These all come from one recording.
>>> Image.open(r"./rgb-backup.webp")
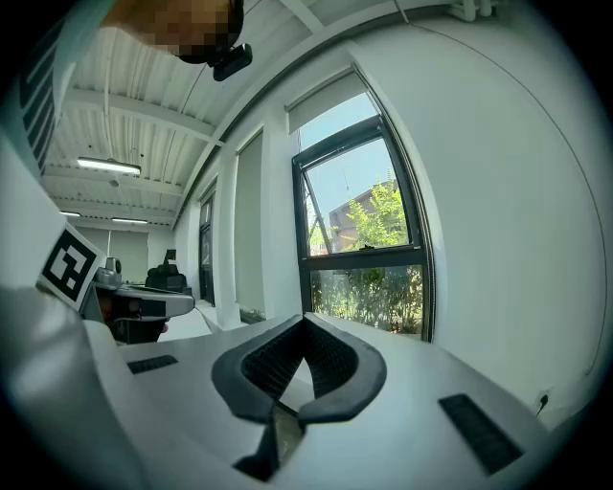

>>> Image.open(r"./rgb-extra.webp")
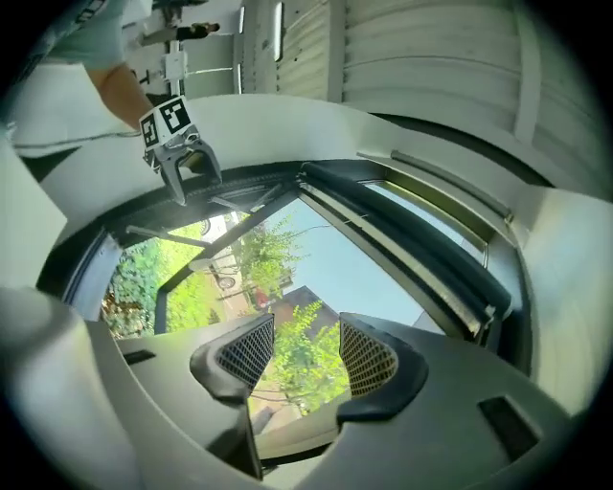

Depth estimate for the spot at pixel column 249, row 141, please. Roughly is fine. approx. 40 centimetres
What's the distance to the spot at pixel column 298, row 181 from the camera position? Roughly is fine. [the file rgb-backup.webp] approx. 106 centimetres
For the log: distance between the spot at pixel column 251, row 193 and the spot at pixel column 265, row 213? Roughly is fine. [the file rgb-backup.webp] approx. 63 centimetres
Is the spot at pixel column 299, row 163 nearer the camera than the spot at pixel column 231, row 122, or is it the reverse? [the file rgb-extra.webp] the spot at pixel column 231, row 122
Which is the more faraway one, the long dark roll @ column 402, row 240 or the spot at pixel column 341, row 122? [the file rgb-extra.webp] the spot at pixel column 341, row 122
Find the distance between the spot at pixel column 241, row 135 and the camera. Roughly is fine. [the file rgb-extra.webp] approx. 37 centimetres
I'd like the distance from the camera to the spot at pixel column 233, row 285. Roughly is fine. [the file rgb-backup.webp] approx. 145 centimetres
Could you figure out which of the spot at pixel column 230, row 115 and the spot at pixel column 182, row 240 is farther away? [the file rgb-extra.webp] the spot at pixel column 182, row 240
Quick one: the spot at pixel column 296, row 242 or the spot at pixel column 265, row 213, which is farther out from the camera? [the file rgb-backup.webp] the spot at pixel column 296, row 242
